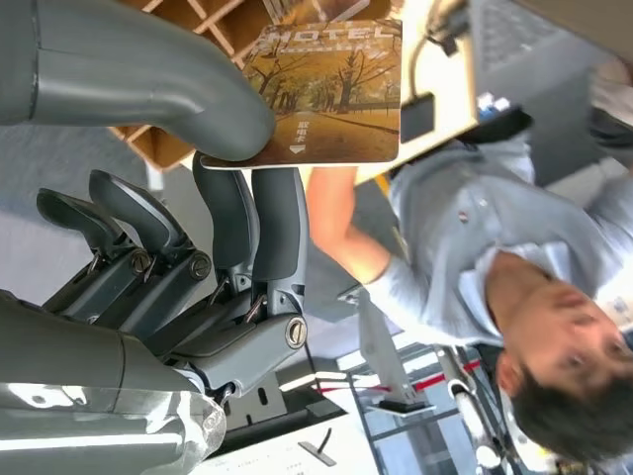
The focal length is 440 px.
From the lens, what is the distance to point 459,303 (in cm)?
67.6

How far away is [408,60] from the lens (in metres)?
0.450

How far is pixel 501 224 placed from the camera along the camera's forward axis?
2.239ft

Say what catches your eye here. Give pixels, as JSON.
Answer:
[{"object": "card", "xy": [323, 94]}]

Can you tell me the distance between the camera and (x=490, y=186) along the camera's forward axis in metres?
0.700
